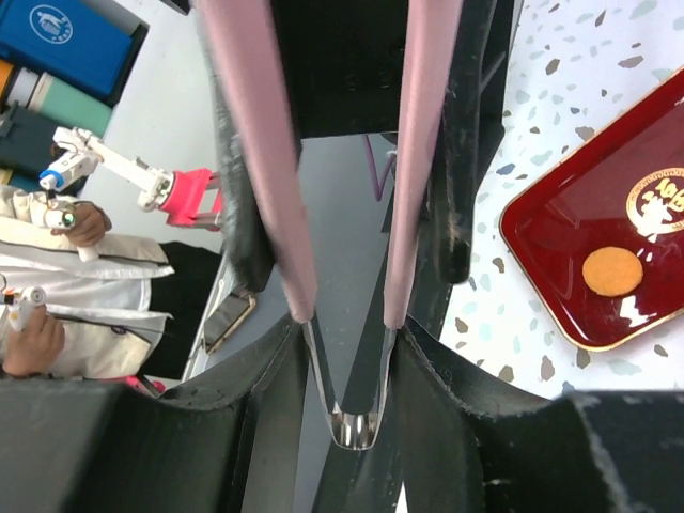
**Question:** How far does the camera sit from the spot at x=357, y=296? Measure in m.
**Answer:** I'd estimate 0.56 m.

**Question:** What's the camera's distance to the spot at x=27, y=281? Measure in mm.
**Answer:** Approximately 795 mm.

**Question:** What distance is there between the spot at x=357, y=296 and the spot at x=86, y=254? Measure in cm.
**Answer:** 56 cm or so.

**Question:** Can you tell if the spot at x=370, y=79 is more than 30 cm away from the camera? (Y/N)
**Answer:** N

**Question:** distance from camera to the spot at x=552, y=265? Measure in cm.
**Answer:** Estimated at 38 cm.

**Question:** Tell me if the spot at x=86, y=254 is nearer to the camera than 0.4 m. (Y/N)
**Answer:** N

